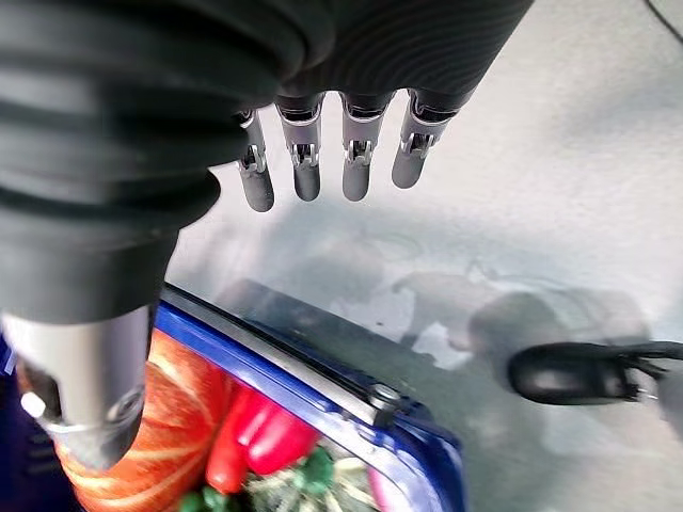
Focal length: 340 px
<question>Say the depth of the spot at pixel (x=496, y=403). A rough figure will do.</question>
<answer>47cm.</answer>
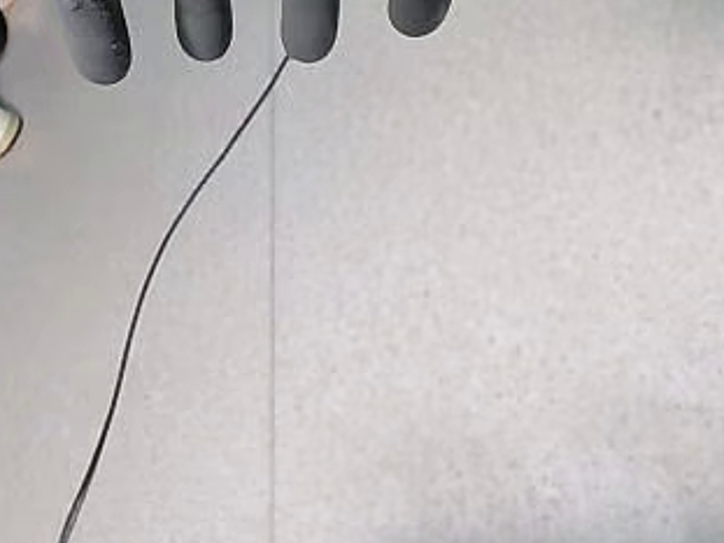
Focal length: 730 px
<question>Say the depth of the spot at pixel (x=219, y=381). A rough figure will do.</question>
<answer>63cm.</answer>
